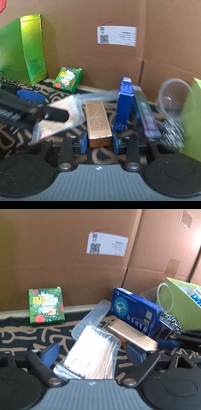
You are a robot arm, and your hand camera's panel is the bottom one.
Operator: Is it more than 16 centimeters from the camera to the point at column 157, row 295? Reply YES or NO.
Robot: YES
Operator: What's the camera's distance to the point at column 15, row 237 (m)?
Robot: About 0.14 meters from the camera.
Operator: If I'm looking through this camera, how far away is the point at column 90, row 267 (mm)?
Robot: Looks like 232 millimeters.
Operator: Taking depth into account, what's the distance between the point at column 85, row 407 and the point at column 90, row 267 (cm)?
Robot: I get 23 centimeters.
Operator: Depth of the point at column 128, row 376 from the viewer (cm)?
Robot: 6 centimeters.
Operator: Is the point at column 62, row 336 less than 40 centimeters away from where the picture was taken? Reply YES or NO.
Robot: YES
